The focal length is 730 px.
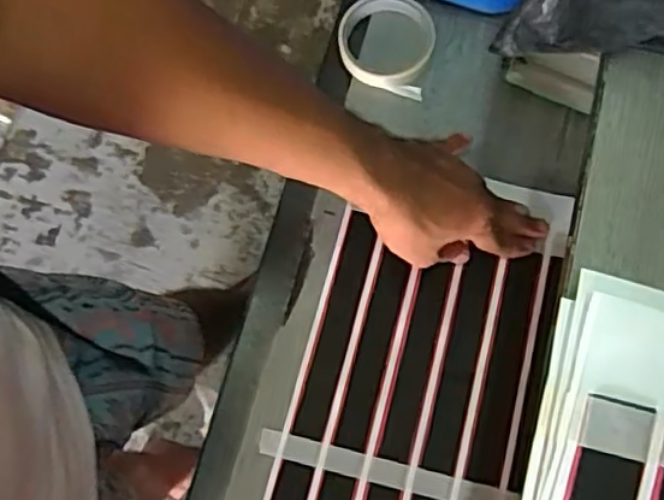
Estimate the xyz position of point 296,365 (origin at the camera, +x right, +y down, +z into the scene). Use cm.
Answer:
(-2.6, 9.3, 61.1)

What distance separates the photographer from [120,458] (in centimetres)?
112.3

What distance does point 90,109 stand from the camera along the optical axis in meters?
0.372

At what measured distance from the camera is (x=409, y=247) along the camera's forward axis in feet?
1.739

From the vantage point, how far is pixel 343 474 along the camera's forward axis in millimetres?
579

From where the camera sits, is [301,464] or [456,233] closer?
[456,233]

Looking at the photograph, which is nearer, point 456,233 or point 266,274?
point 456,233

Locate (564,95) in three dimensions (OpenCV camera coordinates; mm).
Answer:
(204, -135, 617)

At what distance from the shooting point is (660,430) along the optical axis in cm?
27.1

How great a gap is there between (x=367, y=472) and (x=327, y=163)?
259mm

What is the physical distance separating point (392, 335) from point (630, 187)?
313mm

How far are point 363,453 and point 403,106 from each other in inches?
11.94

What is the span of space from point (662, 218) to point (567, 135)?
12.74 inches

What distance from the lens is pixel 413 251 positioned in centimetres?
53.4

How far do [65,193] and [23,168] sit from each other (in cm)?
10.3

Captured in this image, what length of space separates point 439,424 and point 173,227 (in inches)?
40.19

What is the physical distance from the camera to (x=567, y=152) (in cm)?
62.6

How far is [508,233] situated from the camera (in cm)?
59.7

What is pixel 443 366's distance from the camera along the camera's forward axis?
595 millimetres

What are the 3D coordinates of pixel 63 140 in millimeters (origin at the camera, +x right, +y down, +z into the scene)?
(-545, -229, 1556)
